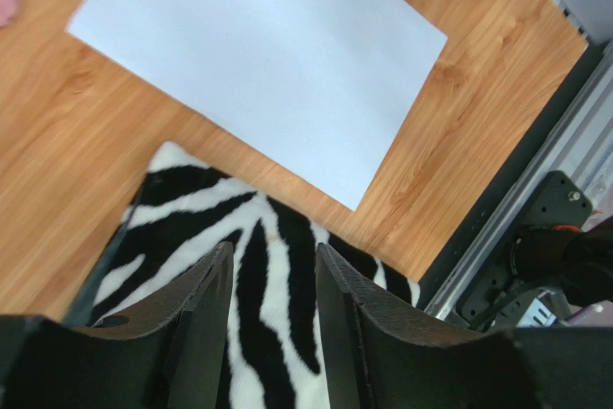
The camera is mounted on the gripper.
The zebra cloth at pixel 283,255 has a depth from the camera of 29.7 cm.
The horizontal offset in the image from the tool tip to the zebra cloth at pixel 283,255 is 0.6 cm right.
